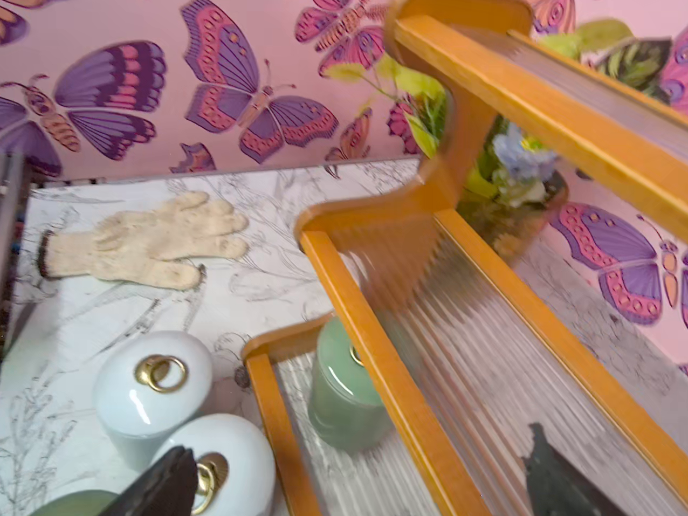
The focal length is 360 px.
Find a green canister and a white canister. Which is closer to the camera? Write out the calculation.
Green canister: at (351, 421), depth ≈ 26.7 cm
White canister: at (153, 381), depth ≈ 23.9 cm
Comparison: 23.9 < 26.7
Answer: white canister
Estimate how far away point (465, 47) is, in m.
0.169
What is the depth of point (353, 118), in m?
0.705
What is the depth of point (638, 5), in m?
0.482
